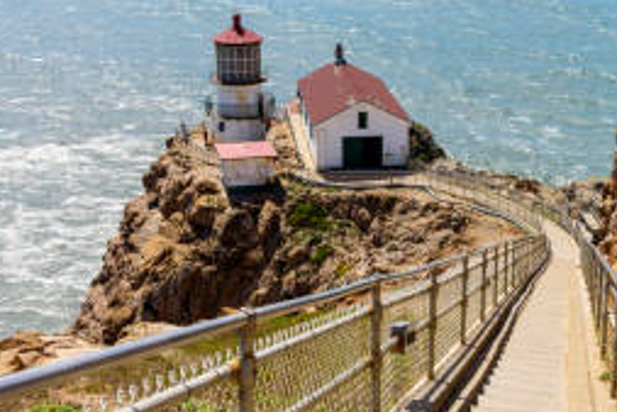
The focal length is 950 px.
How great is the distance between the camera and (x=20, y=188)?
172 feet

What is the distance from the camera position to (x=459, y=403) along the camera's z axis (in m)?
8.77

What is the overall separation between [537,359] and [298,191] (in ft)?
94.2

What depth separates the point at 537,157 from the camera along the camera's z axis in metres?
59.2

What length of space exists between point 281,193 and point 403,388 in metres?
32.6

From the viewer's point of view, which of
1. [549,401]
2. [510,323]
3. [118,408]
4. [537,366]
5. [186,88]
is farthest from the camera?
[186,88]

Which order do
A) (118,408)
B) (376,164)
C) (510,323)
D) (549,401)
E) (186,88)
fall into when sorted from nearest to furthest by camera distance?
(118,408) → (549,401) → (510,323) → (376,164) → (186,88)

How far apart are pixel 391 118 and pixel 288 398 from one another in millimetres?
38644

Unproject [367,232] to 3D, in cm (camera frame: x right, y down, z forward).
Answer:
(241, 111, 3871)

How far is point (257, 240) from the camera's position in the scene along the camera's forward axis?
38750 millimetres

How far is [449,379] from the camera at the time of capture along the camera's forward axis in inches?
357

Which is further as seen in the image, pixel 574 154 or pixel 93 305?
pixel 574 154

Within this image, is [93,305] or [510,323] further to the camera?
[93,305]

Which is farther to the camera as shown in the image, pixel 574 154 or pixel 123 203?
pixel 574 154

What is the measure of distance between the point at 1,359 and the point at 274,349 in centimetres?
1141

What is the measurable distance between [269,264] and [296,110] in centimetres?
1706

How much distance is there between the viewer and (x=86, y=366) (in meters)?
3.19

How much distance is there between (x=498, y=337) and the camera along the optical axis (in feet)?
43.7

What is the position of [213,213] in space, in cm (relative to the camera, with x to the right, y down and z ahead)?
(-388, 32, 3900)

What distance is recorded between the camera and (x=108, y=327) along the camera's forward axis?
1386 inches

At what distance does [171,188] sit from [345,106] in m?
8.58

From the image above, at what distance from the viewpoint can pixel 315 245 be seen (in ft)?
125

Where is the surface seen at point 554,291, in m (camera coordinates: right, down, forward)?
(6.08, 2.11, 23.08)
